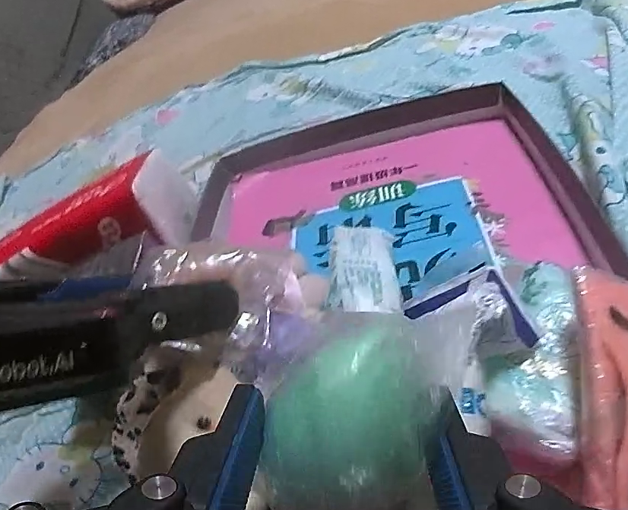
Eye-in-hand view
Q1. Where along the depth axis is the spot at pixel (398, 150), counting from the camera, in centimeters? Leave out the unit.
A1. 33.1

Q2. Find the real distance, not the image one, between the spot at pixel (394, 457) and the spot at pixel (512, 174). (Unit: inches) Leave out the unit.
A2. 9.0

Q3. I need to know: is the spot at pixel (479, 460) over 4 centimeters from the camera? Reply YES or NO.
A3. YES

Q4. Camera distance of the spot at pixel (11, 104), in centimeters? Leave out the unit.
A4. 103.1

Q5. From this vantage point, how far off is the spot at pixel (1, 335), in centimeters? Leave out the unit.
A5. 8.3

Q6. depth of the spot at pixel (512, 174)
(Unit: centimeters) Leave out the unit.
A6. 27.3

